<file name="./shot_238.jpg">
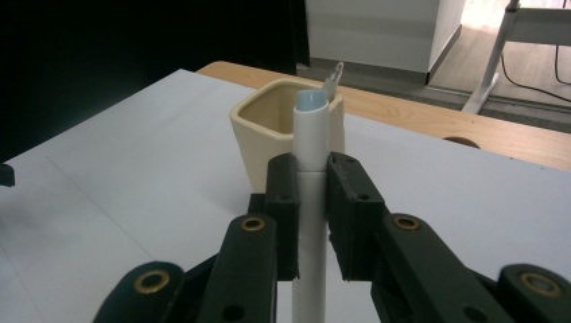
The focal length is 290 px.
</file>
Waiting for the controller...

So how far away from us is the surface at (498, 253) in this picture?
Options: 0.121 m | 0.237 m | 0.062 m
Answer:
0.237 m
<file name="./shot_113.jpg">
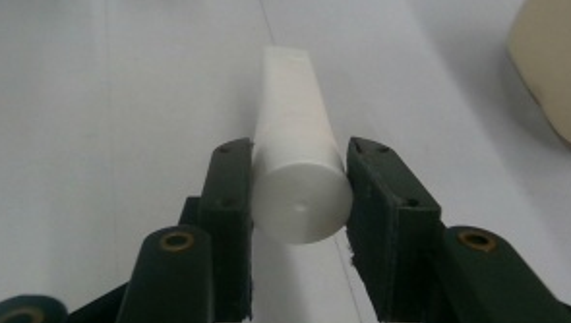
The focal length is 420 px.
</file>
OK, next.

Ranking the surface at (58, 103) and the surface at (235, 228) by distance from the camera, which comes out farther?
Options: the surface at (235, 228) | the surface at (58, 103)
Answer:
the surface at (58, 103)
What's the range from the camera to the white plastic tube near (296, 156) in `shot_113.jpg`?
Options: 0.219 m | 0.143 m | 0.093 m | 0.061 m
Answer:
0.093 m
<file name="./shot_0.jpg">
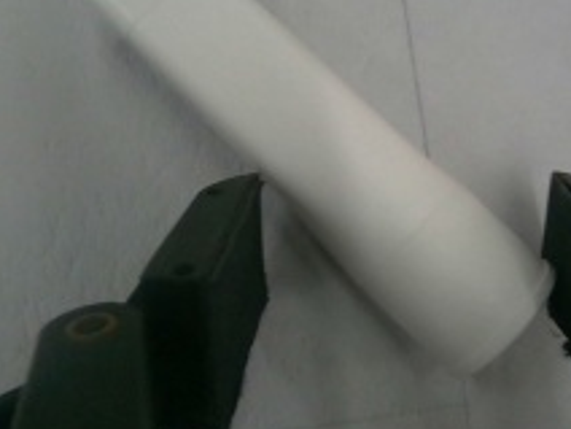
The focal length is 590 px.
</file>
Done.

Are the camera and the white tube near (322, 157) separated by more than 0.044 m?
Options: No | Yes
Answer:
Yes
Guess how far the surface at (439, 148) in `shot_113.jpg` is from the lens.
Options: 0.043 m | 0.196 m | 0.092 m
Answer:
0.196 m
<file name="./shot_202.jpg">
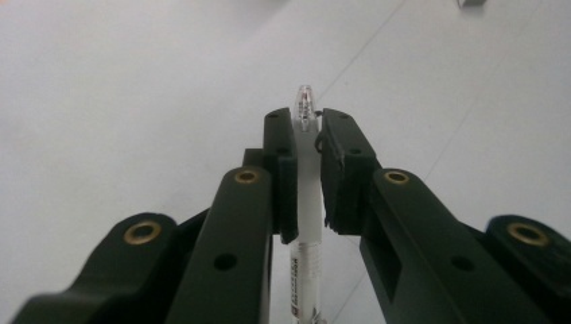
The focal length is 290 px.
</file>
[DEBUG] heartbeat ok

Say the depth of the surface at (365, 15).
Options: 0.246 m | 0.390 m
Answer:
0.246 m
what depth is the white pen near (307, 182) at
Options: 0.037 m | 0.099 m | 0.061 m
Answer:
0.099 m
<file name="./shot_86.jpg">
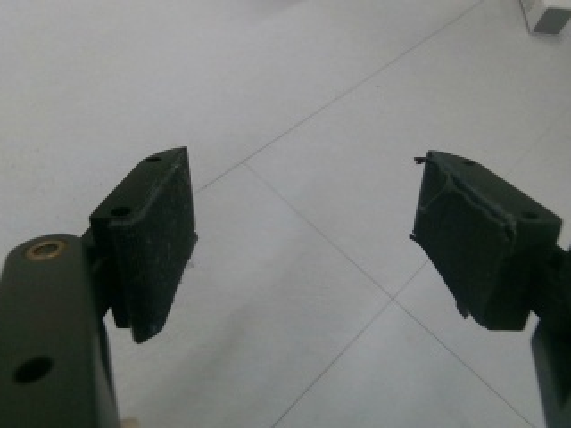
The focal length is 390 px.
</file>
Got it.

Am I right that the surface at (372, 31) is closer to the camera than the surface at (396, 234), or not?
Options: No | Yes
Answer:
No
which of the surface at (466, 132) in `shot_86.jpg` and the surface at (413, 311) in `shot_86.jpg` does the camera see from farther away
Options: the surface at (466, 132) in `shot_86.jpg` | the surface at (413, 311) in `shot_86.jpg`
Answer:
the surface at (466, 132) in `shot_86.jpg`
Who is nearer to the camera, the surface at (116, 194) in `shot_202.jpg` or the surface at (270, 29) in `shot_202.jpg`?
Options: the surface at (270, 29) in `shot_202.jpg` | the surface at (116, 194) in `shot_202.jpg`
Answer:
the surface at (116, 194) in `shot_202.jpg`
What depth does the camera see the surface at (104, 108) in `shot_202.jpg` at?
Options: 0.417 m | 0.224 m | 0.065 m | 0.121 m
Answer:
0.224 m
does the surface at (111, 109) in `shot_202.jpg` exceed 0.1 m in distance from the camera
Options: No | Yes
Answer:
Yes
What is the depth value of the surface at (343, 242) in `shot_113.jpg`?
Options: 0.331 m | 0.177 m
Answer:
0.177 m
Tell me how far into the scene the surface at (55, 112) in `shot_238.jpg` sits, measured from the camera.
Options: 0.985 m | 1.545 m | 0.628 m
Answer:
0.985 m
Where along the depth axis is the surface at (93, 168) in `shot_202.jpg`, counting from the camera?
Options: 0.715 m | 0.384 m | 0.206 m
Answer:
0.206 m
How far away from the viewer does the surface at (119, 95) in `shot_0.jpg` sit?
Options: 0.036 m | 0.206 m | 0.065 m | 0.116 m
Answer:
0.116 m
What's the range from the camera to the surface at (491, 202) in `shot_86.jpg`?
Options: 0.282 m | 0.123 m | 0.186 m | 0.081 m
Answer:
0.081 m
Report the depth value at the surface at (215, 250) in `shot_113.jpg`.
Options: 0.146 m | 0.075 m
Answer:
0.075 m
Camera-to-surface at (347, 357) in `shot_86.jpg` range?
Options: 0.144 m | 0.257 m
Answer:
0.144 m
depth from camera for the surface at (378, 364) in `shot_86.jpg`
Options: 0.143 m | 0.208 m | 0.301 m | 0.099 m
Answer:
0.143 m
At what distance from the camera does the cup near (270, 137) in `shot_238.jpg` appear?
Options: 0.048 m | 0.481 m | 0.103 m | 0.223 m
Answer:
0.223 m
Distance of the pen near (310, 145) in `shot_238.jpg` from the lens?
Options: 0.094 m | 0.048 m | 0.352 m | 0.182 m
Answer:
0.094 m
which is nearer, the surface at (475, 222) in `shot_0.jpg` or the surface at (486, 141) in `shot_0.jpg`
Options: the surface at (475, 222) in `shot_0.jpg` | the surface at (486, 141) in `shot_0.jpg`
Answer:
the surface at (475, 222) in `shot_0.jpg`
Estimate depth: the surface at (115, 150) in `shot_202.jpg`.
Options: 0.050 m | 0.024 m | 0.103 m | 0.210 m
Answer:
0.210 m
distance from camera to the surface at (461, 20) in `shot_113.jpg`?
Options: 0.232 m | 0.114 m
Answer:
0.232 m
